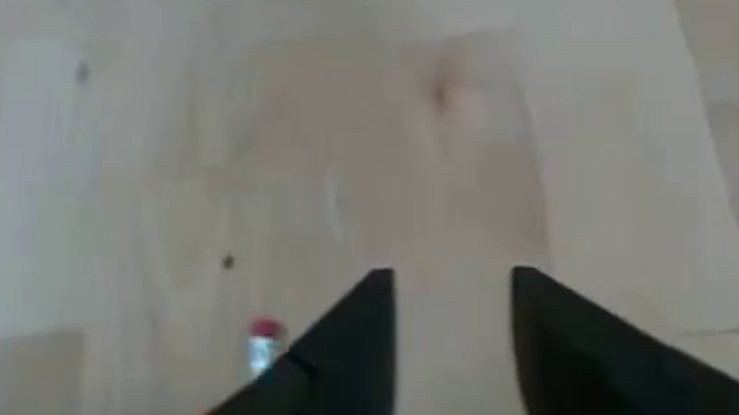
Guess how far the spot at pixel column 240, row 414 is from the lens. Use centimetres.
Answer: 6.2 centimetres
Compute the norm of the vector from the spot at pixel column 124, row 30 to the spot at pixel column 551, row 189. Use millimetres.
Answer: 155 millimetres
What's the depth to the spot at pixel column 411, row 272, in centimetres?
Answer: 16.9 centimetres
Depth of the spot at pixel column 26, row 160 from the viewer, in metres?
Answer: 0.215 metres
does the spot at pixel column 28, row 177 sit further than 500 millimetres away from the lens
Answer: no
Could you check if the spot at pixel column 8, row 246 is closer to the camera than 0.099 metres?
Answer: no
